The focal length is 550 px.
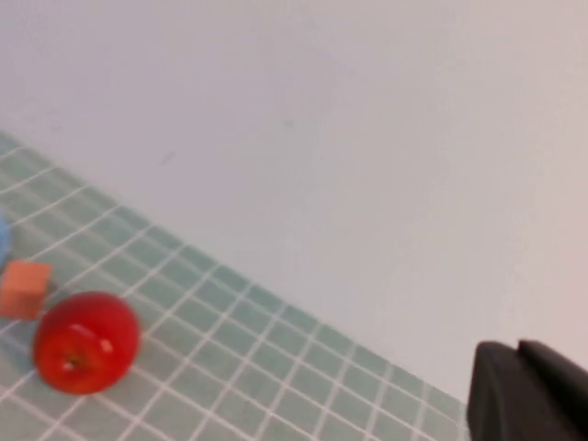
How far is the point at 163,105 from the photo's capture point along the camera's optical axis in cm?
59.3

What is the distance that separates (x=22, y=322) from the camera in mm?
480

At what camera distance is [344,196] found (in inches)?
22.07

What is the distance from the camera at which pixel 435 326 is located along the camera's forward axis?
589mm

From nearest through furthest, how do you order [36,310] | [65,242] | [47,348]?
[47,348]
[36,310]
[65,242]

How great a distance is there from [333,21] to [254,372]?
13.17 inches

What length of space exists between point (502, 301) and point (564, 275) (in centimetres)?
6.3

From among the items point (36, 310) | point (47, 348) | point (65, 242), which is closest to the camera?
point (47, 348)

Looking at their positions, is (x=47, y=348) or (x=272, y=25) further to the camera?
(x=272, y=25)

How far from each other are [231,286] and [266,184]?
0.125 m

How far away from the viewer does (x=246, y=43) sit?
1.746 feet

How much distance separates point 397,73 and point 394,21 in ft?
0.140

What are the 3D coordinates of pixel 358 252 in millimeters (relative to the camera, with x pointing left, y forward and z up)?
(-76, 582, -27)

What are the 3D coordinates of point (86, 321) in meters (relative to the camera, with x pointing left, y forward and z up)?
(0.152, 0.426, -0.072)

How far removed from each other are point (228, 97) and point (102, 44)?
15.1cm

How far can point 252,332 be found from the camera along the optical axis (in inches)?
22.82

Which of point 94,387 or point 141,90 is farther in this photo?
point 141,90

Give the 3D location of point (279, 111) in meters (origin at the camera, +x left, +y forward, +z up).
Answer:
(0.007, 0.548, 0.114)

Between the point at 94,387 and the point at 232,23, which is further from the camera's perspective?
the point at 232,23

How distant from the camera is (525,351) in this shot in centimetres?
10.6

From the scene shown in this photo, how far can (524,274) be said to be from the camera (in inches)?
20.93

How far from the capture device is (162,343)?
523 mm

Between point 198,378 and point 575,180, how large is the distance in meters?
0.373
